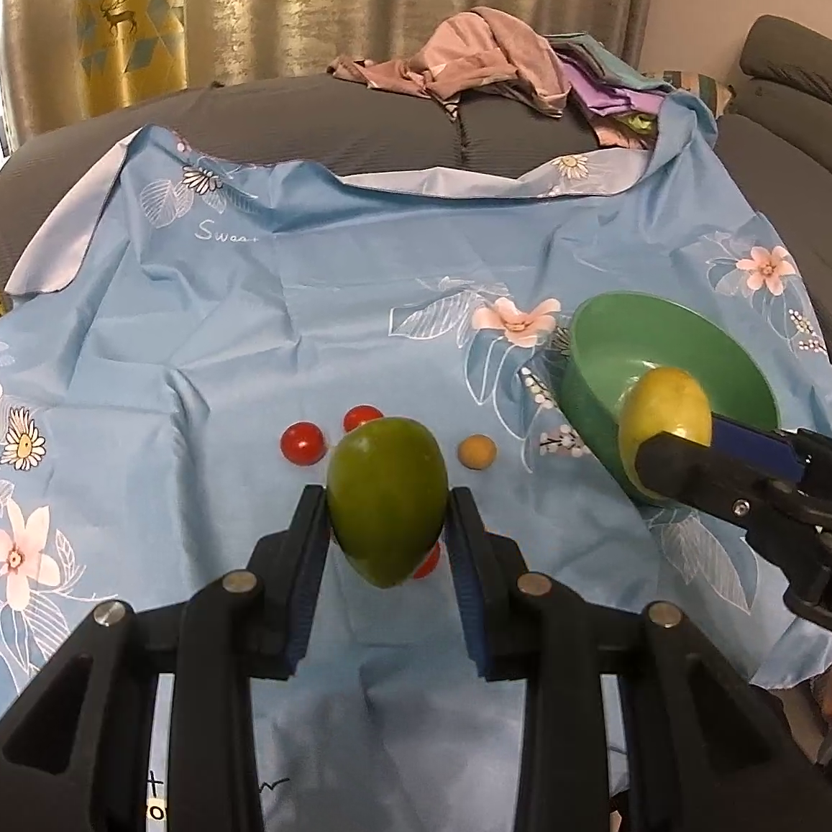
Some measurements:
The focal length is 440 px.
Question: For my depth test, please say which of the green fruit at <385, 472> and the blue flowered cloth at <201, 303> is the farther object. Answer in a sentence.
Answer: For the green fruit at <385, 472> versus the blue flowered cloth at <201, 303>, the deeper object is the blue flowered cloth.

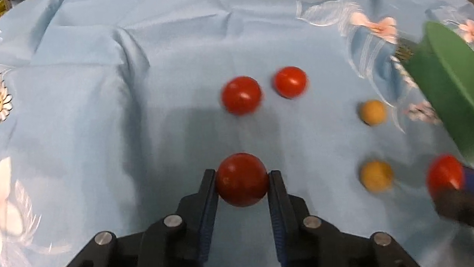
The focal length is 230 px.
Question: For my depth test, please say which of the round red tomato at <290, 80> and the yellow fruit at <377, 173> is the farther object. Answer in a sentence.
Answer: For the round red tomato at <290, 80> versus the yellow fruit at <377, 173>, the deeper object is the round red tomato.

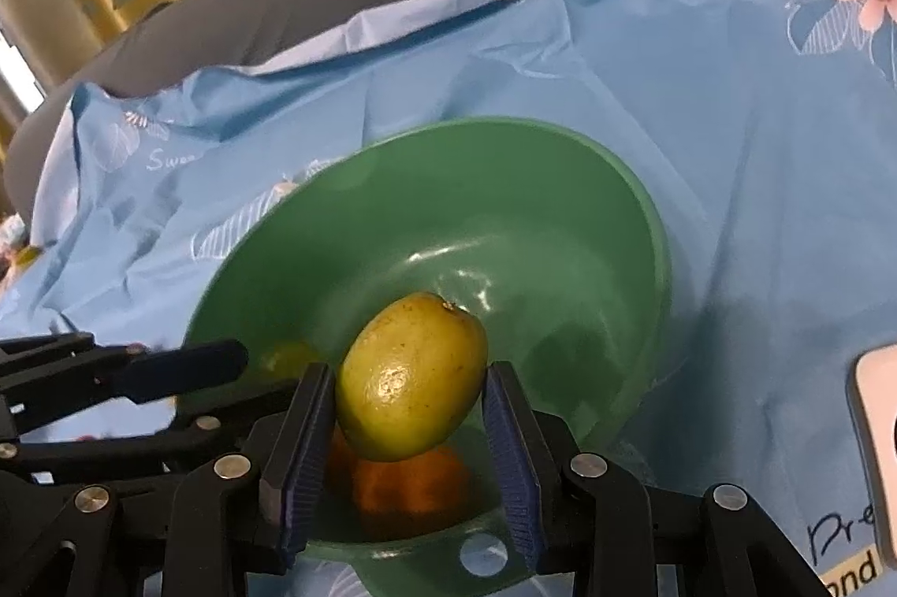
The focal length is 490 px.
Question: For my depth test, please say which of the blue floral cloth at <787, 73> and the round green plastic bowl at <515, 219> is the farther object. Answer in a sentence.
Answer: For the blue floral cloth at <787, 73> versus the round green plastic bowl at <515, 219>, the deeper object is the blue floral cloth.

